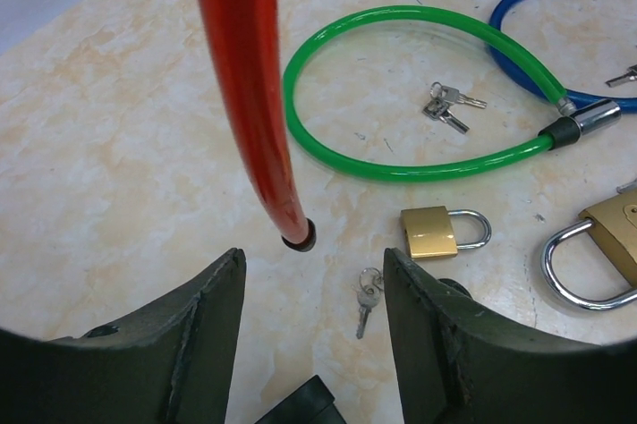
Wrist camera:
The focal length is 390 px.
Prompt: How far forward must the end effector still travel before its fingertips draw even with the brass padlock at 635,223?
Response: roughly 6.9 centimeters

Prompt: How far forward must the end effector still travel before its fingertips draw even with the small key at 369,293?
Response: roughly 4.1 centimeters

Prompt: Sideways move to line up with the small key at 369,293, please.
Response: right 3.7 centimeters

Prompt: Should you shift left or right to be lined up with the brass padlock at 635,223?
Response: right

